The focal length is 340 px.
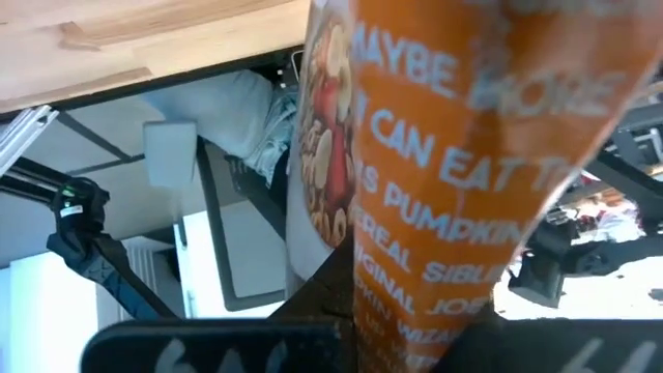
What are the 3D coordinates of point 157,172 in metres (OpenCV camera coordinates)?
(-0.390, -0.038, 0.738)

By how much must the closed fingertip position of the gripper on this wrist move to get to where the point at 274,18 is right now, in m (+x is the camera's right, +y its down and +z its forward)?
(-0.074, -0.202, 0.245)

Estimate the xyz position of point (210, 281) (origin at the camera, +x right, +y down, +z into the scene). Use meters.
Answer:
(-0.922, 0.681, 2.493)

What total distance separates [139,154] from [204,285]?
3.856 feet

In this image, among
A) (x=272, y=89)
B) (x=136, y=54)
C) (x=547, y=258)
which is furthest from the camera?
(x=272, y=89)

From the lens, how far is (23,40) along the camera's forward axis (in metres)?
0.304

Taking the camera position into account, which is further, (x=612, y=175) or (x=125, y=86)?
(x=612, y=175)

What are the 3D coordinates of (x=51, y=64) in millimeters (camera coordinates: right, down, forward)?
(-286, -127, 336)

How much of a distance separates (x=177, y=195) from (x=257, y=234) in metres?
1.573

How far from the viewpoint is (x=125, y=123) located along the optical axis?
1464 millimetres

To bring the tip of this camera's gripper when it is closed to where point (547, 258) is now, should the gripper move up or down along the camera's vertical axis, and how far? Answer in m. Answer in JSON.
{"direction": "down", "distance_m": 0.086}

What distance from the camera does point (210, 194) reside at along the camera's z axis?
0.966 meters

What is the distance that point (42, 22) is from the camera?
29.2 centimetres

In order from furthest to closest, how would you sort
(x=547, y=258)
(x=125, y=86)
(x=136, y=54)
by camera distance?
(x=547, y=258)
(x=125, y=86)
(x=136, y=54)

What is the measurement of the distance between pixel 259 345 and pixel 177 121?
0.729 m

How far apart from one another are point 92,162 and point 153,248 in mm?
1222

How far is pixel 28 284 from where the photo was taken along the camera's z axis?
2.523m

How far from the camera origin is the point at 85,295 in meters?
2.407

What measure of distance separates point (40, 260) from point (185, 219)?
112.3 centimetres

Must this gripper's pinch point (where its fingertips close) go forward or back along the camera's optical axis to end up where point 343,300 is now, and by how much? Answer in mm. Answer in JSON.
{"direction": "back", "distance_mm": 45}

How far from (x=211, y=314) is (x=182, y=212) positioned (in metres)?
0.819

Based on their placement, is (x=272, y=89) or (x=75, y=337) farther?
(x=75, y=337)

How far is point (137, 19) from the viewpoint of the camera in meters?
0.311

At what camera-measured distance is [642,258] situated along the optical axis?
0.498 m

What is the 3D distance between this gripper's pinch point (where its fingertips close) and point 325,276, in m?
0.037

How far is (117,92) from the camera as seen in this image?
15.64 inches

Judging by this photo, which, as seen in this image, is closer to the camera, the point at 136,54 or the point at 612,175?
the point at 136,54
